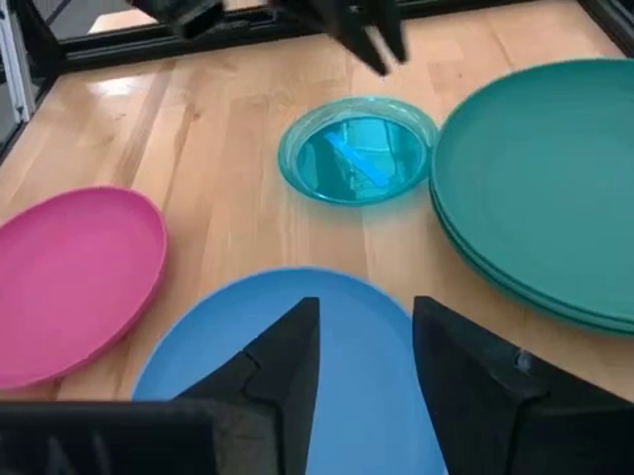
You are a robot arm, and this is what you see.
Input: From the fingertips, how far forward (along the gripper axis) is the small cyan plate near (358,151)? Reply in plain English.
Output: Along where the gripper points, the separation between its tips and the small cyan plate near (358,151) is 0.331 m.
